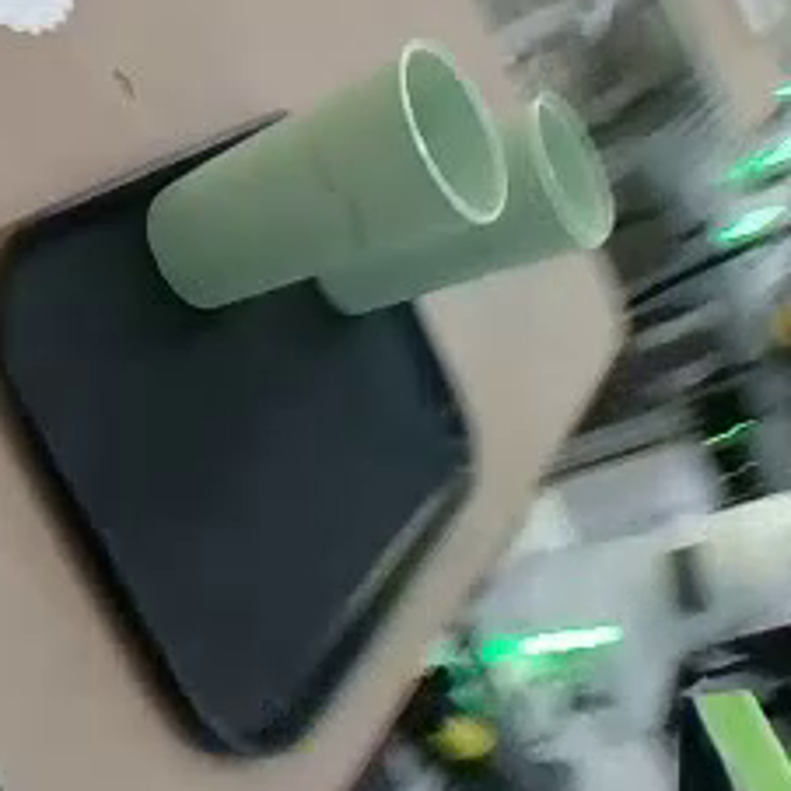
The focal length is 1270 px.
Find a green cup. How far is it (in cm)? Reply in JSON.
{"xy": [383, 169], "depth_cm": 53.8}
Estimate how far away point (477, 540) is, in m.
0.775
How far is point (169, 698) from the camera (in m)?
0.509
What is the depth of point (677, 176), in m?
2.472
